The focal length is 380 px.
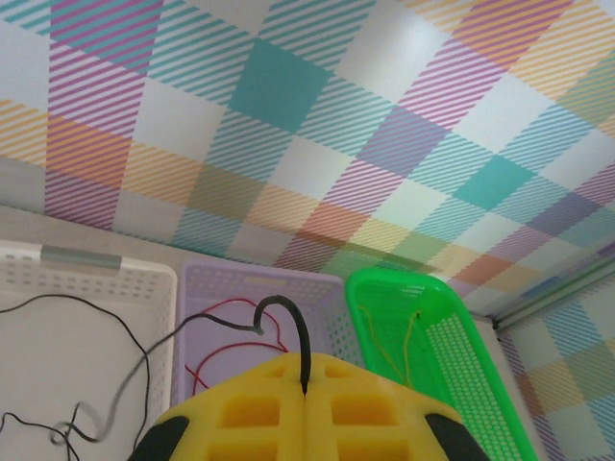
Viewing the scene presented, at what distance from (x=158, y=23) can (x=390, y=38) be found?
0.226 metres

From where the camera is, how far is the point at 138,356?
457 millimetres

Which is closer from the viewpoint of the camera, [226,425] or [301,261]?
[226,425]

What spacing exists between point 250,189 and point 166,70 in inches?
7.36

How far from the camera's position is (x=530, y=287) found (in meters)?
0.809

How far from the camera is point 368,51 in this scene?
0.386 m

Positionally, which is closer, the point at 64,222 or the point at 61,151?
the point at 61,151

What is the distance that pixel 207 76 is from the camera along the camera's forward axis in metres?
0.393

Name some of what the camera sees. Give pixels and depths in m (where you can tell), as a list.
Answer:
- black cable (286, 305)
- green basket (471, 365): 0.632 m

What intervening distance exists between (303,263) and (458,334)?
0.302m

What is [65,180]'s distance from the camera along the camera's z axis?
18.99 inches

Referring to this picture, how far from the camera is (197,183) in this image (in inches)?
19.94

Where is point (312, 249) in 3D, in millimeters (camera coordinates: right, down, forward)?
(18, 29, 638)

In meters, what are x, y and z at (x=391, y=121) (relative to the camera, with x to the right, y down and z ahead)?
(0.108, -0.133, 0.455)

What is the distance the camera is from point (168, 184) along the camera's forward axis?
504 millimetres

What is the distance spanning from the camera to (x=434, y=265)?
70.8cm

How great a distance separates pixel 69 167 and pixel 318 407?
1.672 feet

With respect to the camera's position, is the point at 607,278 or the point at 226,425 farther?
the point at 607,278
